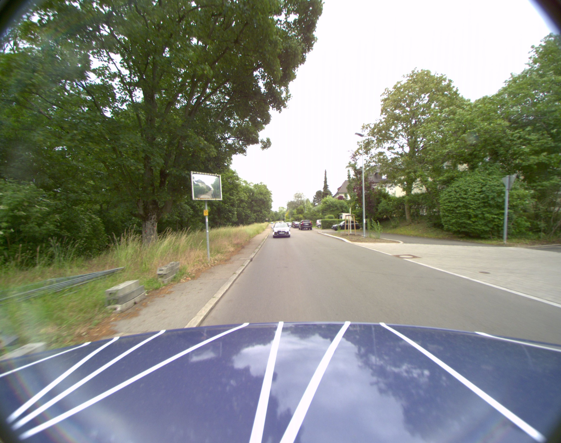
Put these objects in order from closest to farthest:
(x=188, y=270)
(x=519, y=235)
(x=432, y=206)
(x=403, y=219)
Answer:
(x=188, y=270) < (x=519, y=235) < (x=432, y=206) < (x=403, y=219)

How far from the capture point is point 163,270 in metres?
5.59

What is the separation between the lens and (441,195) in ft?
45.2

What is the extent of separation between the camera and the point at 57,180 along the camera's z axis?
13.5 metres

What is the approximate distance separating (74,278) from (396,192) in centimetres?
3726

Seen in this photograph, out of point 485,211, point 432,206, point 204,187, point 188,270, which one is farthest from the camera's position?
point 432,206

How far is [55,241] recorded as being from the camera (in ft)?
32.5

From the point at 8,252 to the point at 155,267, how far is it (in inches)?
316

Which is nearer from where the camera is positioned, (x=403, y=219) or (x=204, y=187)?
(x=204, y=187)

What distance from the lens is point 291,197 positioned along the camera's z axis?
235 feet

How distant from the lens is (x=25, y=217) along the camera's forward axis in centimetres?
783

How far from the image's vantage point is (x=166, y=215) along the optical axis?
10.0 meters

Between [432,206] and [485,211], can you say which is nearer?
[485,211]

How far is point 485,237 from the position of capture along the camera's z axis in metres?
10.2

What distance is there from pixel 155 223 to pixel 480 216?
53.7ft

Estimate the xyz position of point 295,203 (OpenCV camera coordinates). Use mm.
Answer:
(4938, -7100, 68916)

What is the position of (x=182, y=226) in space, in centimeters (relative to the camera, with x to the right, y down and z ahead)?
(-1362, 35, 2701)

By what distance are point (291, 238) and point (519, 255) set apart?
44.9 ft

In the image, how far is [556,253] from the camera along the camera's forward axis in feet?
25.1

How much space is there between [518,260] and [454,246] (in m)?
3.18

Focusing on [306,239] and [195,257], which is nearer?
[195,257]

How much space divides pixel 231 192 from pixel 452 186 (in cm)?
2461

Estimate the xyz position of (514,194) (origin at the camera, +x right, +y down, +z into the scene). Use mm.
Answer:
(10950, -1377, 9253)
